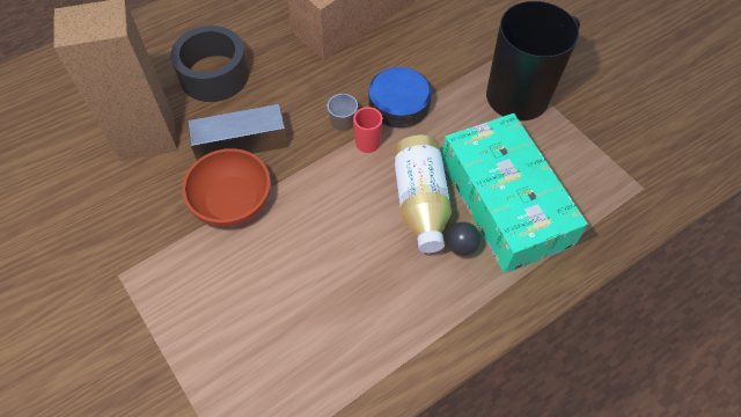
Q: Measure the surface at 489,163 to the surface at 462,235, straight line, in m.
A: About 0.10 meters.
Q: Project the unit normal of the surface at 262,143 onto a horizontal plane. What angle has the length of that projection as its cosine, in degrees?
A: About 0°.
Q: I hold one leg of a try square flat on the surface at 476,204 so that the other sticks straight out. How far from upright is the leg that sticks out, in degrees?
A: About 90°.
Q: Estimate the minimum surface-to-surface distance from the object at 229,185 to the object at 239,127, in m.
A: About 0.01 meters.
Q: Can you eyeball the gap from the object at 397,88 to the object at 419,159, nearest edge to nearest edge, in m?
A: About 0.06 meters.
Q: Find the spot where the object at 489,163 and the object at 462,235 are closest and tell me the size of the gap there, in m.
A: About 0.01 meters.
